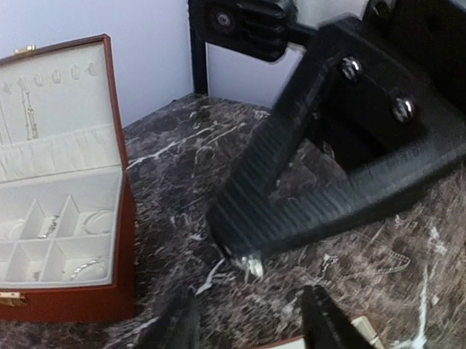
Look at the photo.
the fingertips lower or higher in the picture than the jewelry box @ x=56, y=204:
lower
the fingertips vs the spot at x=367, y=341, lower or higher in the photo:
higher
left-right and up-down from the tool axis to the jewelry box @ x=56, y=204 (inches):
left by 10.1, down by 4.8
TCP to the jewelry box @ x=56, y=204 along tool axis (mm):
210
